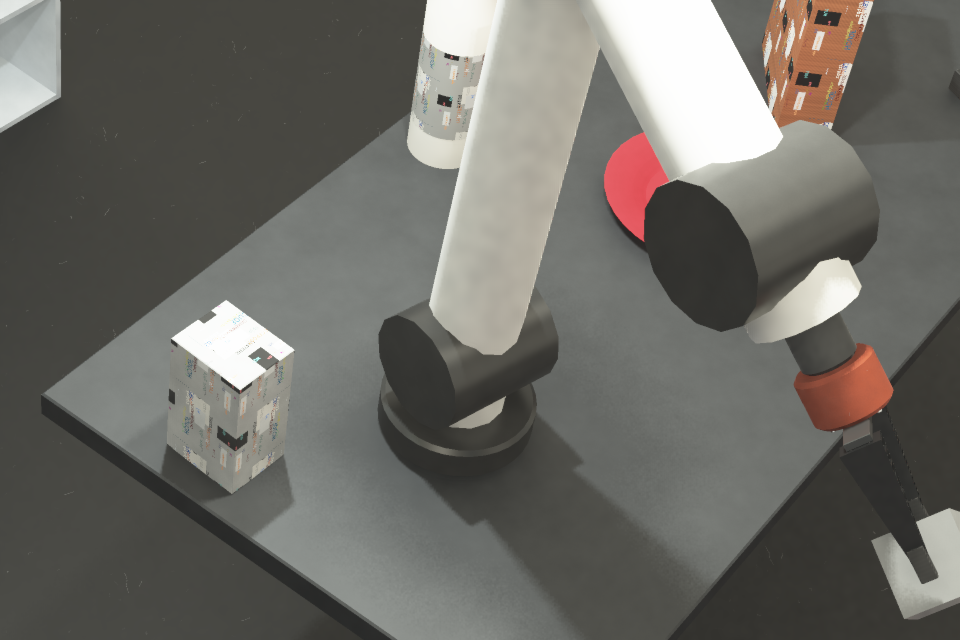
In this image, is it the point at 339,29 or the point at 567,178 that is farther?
the point at 339,29

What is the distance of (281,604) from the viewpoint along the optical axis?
8.899 feet

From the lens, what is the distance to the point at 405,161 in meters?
2.201

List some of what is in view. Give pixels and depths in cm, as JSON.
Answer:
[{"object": "box", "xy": [229, 396], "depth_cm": 178.3}]

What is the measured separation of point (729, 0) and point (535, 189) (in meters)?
0.860

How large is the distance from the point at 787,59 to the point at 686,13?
843 millimetres

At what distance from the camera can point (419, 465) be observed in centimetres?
191.1

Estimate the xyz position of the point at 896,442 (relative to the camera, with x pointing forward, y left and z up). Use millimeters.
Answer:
(1532, -301, -88)

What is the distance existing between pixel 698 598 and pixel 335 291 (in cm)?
47.3

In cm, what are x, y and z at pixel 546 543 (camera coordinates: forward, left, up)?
(187.5, -5.9, -19.8)

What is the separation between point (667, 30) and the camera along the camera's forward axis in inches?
57.02

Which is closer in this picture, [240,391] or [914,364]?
[240,391]

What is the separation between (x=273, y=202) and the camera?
127.07 inches

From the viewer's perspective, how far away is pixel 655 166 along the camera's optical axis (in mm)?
2239

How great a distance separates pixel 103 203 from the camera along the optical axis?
3177 mm

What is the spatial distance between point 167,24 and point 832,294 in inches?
88.19

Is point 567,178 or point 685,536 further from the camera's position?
point 567,178

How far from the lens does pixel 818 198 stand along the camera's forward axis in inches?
55.75
